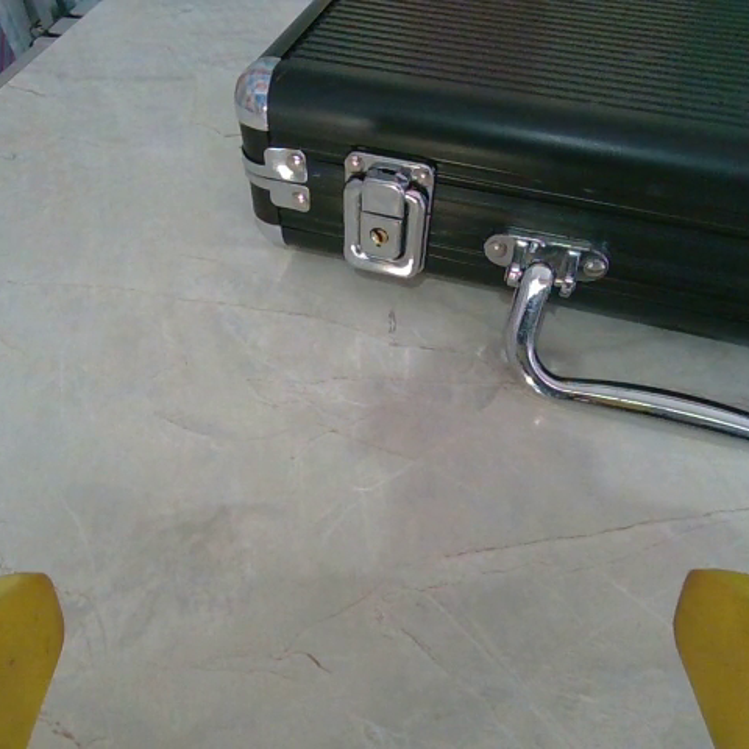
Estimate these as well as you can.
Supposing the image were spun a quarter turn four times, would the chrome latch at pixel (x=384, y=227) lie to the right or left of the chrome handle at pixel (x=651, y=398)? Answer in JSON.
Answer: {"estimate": "left"}
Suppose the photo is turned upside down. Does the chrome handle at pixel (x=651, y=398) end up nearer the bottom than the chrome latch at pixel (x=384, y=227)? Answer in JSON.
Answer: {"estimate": "no"}
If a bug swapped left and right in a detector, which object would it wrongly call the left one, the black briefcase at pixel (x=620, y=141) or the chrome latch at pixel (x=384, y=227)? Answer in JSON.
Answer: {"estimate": "the black briefcase"}
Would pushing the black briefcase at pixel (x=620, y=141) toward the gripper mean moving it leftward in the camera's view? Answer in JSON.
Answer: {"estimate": "yes"}
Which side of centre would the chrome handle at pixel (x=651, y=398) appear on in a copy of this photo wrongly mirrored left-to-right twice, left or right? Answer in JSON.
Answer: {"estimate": "right"}
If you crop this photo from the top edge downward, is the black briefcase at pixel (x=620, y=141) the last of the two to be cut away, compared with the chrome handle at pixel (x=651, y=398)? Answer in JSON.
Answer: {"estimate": "no"}
